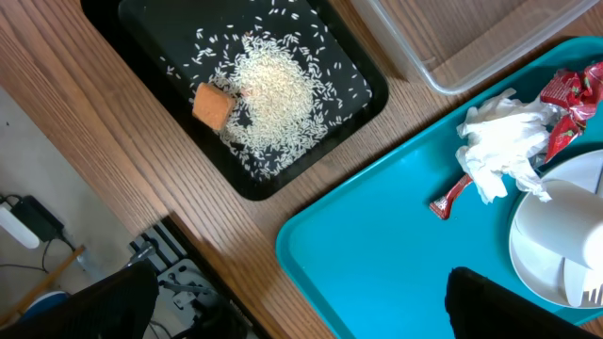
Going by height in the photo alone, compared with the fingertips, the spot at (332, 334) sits lower.
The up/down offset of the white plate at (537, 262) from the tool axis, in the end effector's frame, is 0.180 m down.
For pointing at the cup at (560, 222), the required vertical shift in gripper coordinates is down.
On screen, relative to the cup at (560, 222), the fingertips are lower.
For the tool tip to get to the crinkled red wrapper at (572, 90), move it 0.237 m right, 0.018 m up and 0.199 m forward.
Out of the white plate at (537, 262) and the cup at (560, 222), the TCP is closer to the cup.
